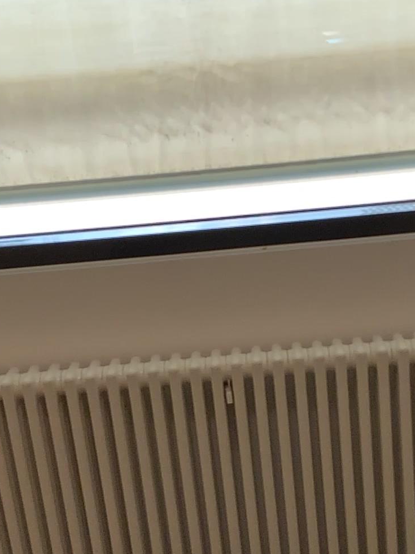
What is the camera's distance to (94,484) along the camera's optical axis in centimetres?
206

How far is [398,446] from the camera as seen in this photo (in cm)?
197

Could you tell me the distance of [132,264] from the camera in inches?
79.3

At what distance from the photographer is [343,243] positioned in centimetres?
196

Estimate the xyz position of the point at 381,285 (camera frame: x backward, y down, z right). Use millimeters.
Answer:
(-1962, 19, 386)

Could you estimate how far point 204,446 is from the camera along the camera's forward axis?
201cm

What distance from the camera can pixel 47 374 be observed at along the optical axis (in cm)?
196

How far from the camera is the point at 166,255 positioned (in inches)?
79.3

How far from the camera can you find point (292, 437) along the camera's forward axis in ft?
6.69

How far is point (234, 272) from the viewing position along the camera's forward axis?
199 cm
